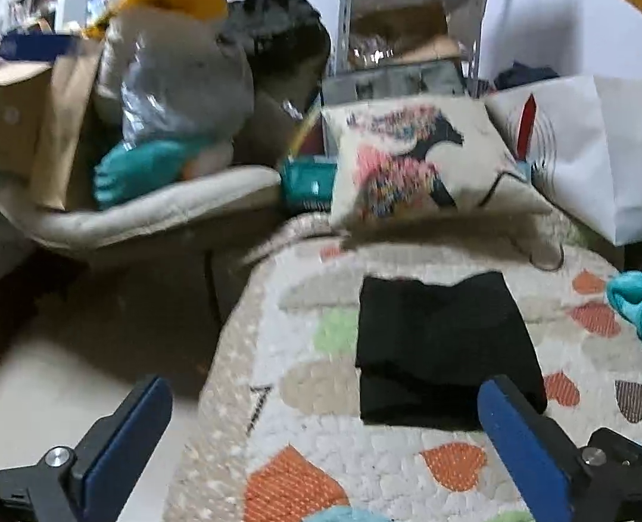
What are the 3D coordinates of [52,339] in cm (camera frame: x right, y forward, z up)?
(-80.0, 85.6, -22.9)

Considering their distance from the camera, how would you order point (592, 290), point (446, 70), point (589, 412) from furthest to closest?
point (446, 70), point (592, 290), point (589, 412)

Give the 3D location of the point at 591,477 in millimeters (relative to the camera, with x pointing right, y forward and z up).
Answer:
(61, 54, -48)

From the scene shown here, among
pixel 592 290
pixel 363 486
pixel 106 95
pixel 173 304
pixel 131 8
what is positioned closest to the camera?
pixel 363 486

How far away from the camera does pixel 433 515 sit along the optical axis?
8.91 inches

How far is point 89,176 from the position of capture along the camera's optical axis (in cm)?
65.8

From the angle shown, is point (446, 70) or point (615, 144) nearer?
point (615, 144)

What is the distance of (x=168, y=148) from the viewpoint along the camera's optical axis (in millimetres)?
630

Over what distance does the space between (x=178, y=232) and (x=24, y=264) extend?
2.442 feet

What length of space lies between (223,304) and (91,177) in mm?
418

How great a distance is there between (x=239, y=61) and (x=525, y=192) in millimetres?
747

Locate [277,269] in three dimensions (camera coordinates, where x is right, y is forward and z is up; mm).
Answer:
(-68, 568, -13)

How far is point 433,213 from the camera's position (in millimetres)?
574

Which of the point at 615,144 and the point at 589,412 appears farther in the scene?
the point at 615,144

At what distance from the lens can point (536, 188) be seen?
2.314ft

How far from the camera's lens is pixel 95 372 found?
2.545 feet

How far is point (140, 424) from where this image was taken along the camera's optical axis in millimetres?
87

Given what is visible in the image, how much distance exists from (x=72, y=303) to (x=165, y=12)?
3.062 feet

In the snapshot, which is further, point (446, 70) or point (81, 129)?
point (446, 70)

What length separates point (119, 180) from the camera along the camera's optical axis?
1.956ft

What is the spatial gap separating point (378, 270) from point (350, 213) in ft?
0.324

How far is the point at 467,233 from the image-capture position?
24.20 inches

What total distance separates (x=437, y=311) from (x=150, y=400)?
34.4 cm
